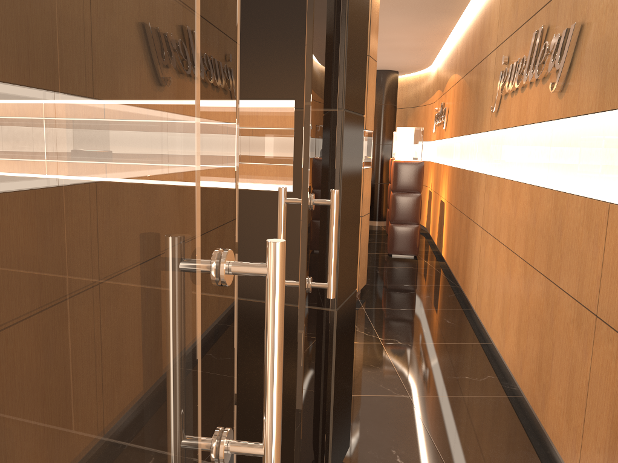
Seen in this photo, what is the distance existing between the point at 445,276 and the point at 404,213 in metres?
1.44

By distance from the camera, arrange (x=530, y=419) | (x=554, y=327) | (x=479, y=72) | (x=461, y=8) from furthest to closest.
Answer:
(x=461, y=8), (x=479, y=72), (x=530, y=419), (x=554, y=327)

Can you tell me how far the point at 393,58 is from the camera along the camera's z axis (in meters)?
9.87

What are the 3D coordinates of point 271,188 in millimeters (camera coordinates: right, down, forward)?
(-171, -192, 2418)

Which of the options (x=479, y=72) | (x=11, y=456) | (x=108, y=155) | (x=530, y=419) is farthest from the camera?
(x=479, y=72)

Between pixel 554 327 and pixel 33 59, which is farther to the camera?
pixel 554 327

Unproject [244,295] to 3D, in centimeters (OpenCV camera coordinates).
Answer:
(-30, 30, 253)

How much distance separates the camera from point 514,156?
4.07m

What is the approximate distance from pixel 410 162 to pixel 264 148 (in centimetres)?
603

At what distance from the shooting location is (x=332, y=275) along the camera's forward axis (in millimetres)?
1546

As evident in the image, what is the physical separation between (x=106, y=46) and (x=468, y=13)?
7128 millimetres

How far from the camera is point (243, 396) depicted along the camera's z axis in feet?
8.55

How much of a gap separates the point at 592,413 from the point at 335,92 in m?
1.83

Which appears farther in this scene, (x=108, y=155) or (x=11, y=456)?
(x=108, y=155)

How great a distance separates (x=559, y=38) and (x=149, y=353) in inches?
126

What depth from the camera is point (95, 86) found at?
1.16 ft

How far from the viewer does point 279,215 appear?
1.54m

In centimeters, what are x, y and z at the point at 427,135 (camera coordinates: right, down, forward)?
(244, -199, 1108)

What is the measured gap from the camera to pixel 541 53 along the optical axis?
131 inches

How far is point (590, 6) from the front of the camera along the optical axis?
2681 millimetres

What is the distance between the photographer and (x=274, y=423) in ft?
2.26

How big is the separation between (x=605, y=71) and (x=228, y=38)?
238 centimetres

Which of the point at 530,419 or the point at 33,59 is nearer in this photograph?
the point at 33,59
